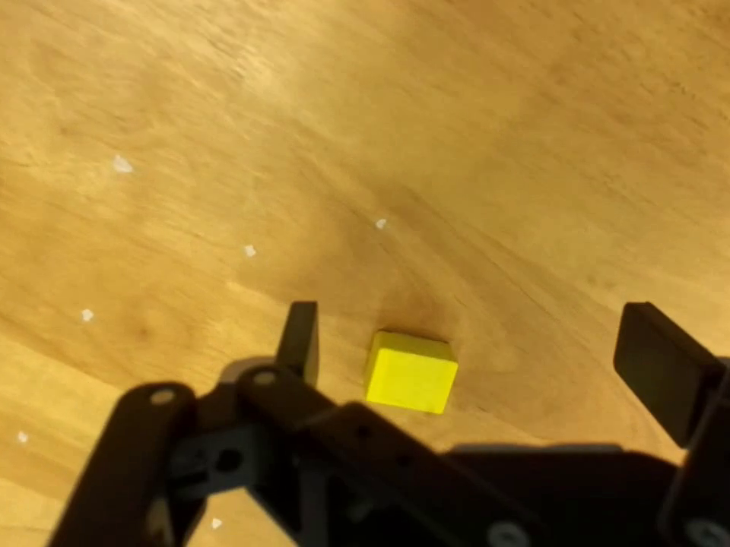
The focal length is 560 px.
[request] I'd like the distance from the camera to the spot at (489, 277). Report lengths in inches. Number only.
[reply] 10.0
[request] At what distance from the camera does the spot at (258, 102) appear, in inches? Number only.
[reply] 8.9
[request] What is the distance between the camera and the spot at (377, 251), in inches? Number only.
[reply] 9.8
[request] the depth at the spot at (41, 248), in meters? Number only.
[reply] 0.243
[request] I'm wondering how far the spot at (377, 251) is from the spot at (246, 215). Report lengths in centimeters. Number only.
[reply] 5.9
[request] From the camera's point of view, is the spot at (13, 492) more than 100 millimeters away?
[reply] yes
